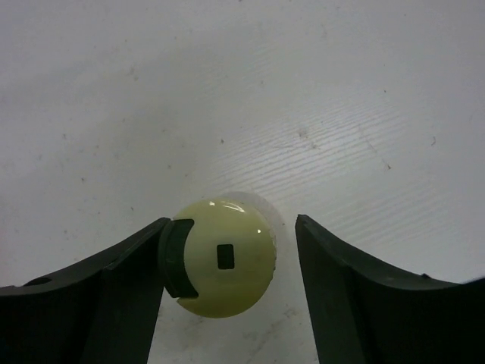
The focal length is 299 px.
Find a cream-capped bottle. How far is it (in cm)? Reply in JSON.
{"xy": [221, 262], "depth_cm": 11.6}
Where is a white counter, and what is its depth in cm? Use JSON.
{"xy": [318, 91], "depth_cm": 22.7}
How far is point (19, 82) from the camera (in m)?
0.252
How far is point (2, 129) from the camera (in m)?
0.249
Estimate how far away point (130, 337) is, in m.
0.094
